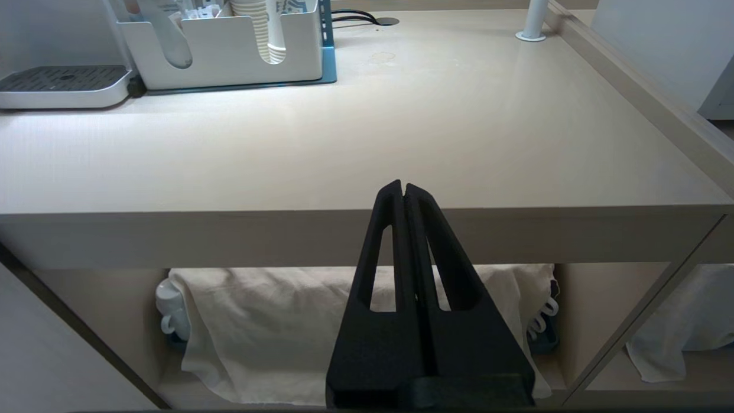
Depth reading at the spot at (535,223), in mm?
404mm
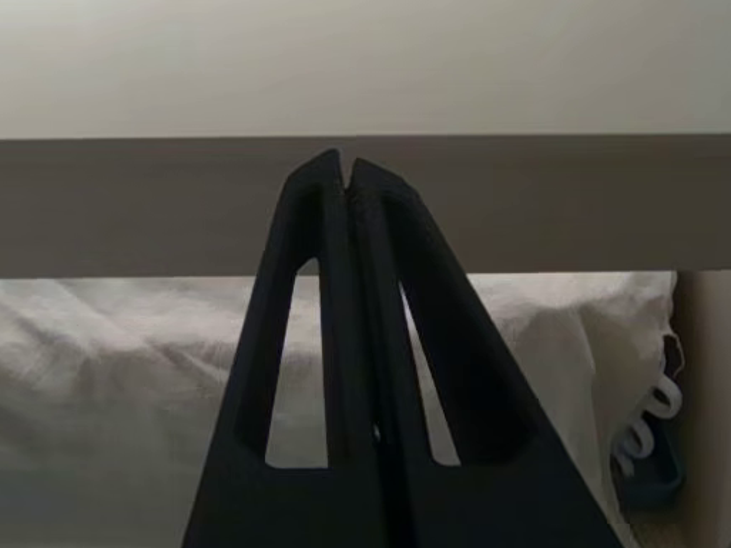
Depth reading at the spot at (462,12), in mm?
523mm
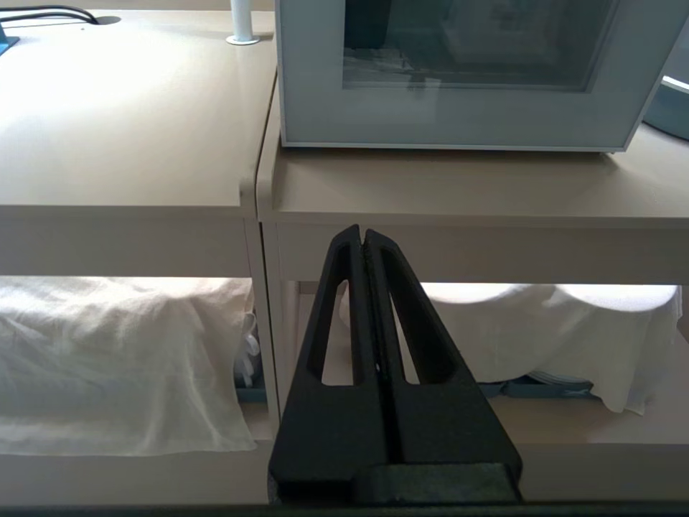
Depth reading at the spot at (245,467), in mm?
849mm
